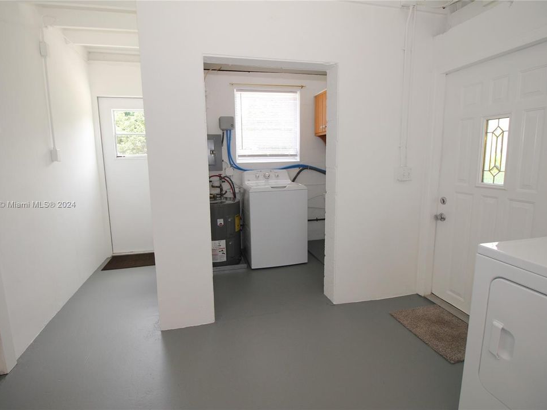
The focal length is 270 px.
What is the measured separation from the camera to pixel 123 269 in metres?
3.32

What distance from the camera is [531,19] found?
5.76 feet

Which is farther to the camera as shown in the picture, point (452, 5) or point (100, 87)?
point (100, 87)

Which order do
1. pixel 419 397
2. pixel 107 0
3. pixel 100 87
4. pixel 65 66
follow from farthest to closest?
pixel 100 87 > pixel 65 66 > pixel 107 0 > pixel 419 397

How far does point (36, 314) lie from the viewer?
2027mm

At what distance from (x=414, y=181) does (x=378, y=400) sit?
179 cm

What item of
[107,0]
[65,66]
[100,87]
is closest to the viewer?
[107,0]

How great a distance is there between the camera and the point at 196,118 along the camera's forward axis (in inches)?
77.7

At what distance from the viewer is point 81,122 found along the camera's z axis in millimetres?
3066

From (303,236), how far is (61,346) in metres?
2.52

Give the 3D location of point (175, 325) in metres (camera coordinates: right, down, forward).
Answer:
(-0.79, 0.97, 2.16)

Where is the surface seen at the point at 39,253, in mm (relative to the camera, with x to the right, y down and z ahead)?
(-1878, 386, 2103)

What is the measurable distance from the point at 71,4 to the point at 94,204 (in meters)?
2.10

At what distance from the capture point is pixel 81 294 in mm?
2695

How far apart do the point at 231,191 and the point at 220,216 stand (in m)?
0.64

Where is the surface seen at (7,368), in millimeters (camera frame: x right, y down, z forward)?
(-1690, 1035, 1652)

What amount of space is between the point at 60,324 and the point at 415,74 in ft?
12.0

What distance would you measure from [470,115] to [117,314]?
3.39 metres

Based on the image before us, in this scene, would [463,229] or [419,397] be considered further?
[463,229]

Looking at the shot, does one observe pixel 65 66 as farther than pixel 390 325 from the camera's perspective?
Yes

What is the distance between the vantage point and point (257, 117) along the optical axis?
12.6 feet

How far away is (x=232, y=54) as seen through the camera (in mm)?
1994

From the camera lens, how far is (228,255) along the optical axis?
3345 mm
